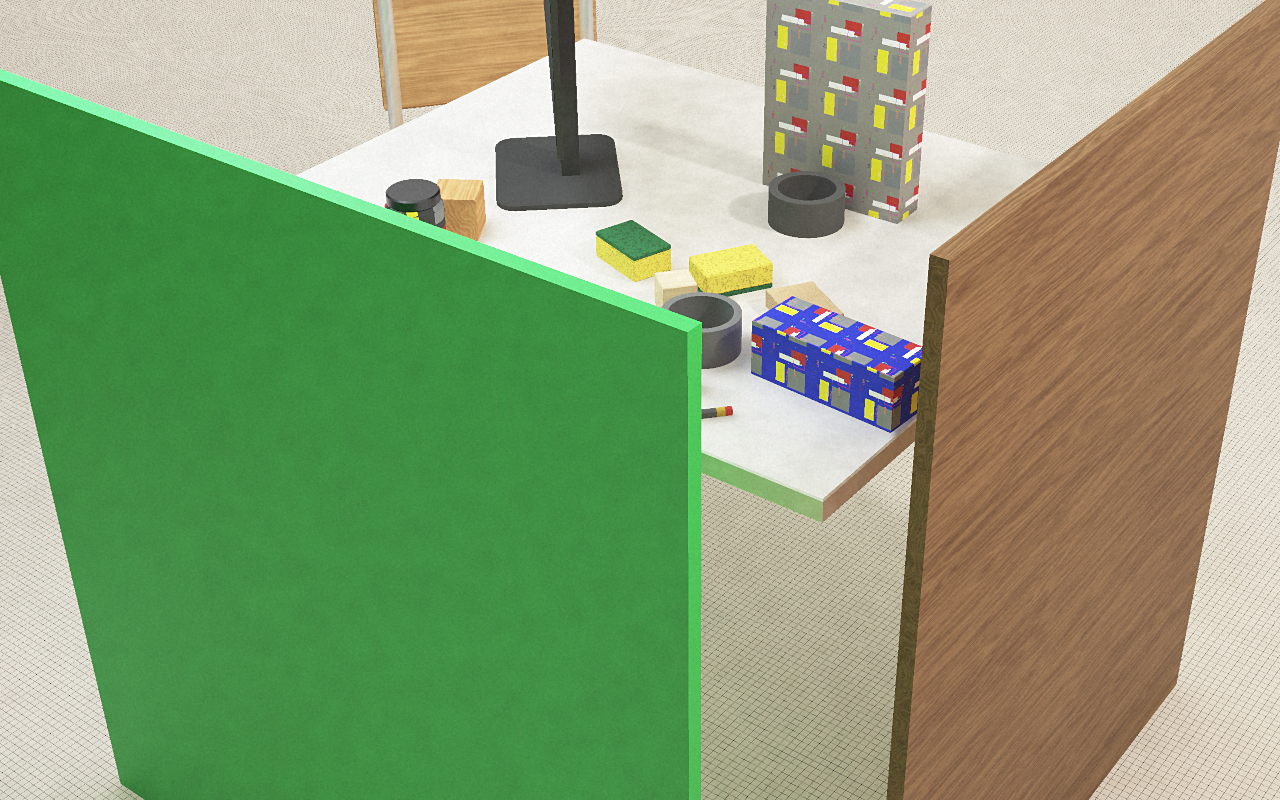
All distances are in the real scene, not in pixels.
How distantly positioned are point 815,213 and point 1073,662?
2.161ft

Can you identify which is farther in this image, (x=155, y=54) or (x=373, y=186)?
(x=155, y=54)

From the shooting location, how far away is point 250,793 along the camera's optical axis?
7.739ft

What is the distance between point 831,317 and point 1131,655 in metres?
0.821

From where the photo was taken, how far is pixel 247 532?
6.769 feet

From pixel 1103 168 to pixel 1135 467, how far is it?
1.784 ft

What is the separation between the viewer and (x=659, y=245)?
2211mm

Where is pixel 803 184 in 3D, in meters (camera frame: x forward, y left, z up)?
(2.355, -0.216, 0.284)

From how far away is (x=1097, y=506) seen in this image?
214.3cm

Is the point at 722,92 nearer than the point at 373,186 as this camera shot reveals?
No

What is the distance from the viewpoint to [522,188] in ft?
7.922

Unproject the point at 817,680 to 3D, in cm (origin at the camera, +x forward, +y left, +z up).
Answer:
(277.5, -27.6, -43.6)

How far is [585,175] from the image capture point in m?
2.446

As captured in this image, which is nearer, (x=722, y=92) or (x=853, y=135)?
(x=853, y=135)

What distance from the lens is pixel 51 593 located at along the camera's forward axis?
299.0 cm

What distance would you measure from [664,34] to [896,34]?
2.985m

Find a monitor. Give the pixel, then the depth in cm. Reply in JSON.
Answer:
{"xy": [535, 157], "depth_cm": 249.8}

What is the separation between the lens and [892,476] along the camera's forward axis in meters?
3.237
